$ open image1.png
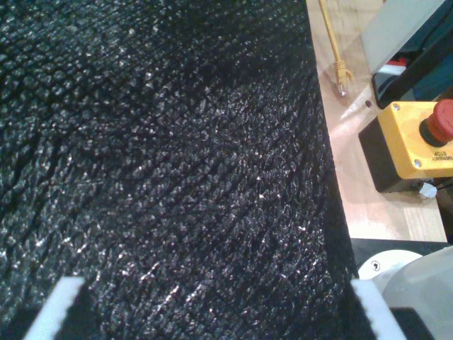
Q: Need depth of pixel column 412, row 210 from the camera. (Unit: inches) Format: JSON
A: {"answer_in": 16.8}
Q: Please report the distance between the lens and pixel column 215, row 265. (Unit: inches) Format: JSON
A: {"answer_in": 9.9}
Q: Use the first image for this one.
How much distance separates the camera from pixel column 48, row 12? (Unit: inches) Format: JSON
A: {"answer_in": 12.2}
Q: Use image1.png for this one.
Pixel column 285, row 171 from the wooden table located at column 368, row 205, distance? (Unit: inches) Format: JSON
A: {"answer_in": 6.0}
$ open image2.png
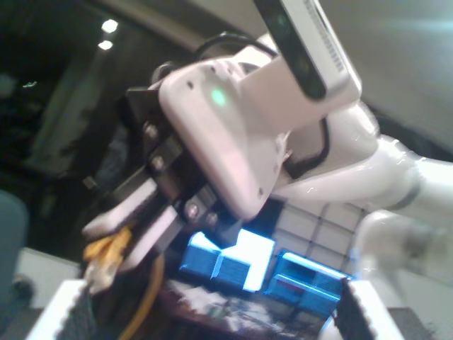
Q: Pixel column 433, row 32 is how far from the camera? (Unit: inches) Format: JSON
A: {"answer_in": 80.7}
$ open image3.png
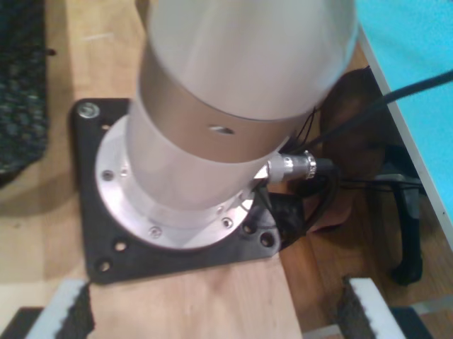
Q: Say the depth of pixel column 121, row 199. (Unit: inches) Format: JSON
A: {"answer_in": 11.5}
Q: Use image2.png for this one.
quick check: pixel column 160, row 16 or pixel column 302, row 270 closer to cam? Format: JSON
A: {"answer": "pixel column 160, row 16"}
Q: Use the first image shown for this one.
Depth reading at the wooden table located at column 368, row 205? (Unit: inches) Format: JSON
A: {"answer_in": 16.4}
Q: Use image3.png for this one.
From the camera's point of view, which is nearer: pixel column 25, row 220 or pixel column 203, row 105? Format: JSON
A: {"answer": "pixel column 203, row 105"}
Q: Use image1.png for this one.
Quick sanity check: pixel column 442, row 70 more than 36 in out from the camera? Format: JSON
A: {"answer": false}
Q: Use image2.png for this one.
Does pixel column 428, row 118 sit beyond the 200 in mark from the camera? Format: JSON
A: {"answer": false}
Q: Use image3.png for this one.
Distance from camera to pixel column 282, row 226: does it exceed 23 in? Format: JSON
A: {"answer": false}
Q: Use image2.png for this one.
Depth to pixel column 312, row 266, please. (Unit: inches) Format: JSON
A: {"answer_in": 98.6}
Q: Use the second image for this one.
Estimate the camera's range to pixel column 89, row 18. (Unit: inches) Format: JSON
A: {"answer_in": 86.8}
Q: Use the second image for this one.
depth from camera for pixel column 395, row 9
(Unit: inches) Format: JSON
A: {"answer_in": 78.0}
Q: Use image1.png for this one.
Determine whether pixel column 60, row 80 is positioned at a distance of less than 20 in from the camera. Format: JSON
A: {"answer": true}
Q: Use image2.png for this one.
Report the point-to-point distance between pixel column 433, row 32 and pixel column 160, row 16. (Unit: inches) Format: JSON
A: {"answer_in": 50.3}
